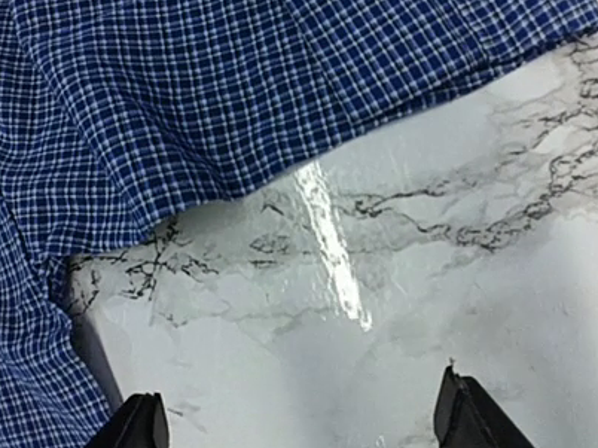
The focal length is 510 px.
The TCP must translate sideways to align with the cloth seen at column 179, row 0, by 4.1 centimeters to the left.
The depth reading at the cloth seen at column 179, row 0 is 19.0 centimeters.
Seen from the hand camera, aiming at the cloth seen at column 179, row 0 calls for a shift up.
